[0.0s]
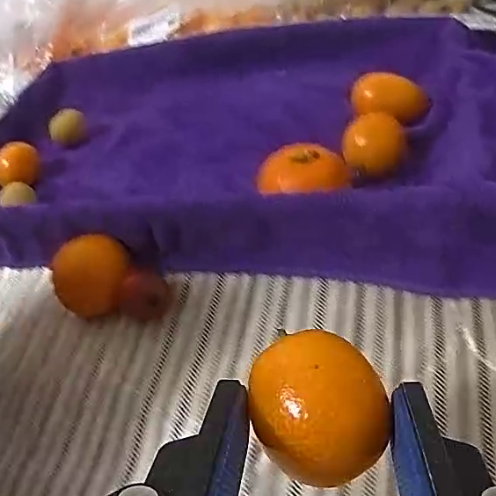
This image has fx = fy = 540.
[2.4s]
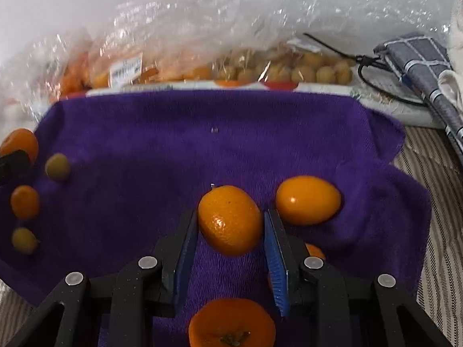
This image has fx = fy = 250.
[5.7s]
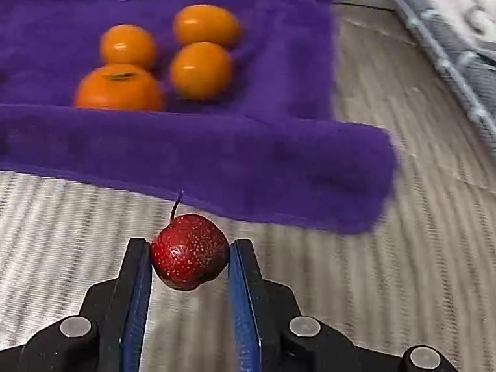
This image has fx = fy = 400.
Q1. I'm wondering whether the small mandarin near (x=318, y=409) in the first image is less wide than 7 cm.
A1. Yes

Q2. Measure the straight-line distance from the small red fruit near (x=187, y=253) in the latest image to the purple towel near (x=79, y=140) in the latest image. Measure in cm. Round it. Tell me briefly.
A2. ~9 cm

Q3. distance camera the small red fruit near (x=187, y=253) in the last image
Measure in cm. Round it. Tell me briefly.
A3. Roughly 11 cm.

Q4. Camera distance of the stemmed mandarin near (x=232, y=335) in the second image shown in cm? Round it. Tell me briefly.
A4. Roughly 8 cm from the viewpoint.

